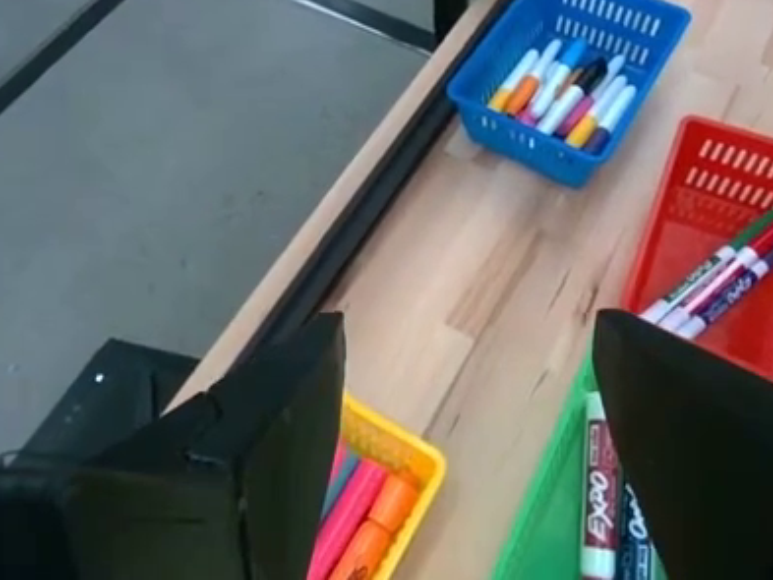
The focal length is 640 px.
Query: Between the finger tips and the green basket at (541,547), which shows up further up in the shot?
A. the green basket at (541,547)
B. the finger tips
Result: B. the finger tips
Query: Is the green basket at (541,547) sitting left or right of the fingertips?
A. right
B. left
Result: A. right
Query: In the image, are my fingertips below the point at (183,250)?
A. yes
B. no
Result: A. yes
